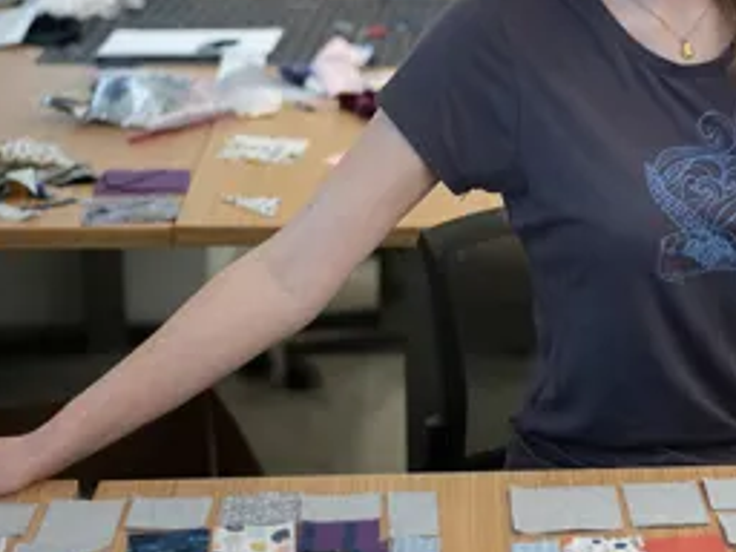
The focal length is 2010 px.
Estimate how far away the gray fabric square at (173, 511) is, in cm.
168.5
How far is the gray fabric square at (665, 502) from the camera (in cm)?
172.8
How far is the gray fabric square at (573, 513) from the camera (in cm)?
171.4
